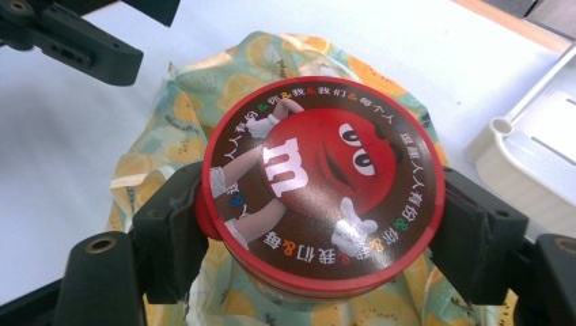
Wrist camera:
Which object has the greater depth, point column 438, row 25 or the jar at column 319, row 184? If something is missing from the image, reply "can't see it". -> point column 438, row 25
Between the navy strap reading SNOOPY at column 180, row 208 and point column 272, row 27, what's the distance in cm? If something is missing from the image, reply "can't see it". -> can't see it
